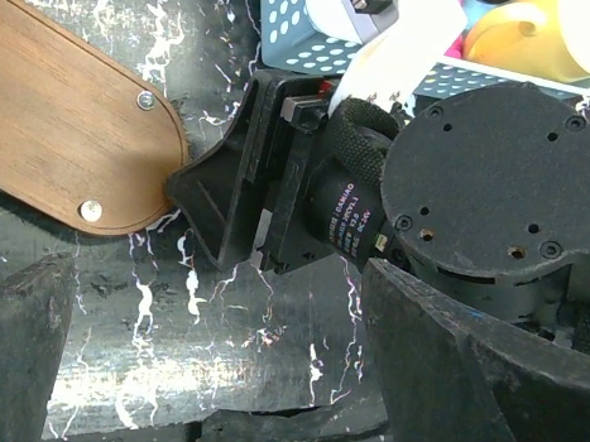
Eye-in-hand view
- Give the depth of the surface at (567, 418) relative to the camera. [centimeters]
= 6.7
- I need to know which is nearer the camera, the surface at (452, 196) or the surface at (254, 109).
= surface at (452, 196)
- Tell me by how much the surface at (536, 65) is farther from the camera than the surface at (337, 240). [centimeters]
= 19.4
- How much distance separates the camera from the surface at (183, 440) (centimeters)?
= 35.4
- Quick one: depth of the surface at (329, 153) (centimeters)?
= 24.2
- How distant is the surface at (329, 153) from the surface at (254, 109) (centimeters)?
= 3.8
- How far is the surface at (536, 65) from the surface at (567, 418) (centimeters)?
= 43.1
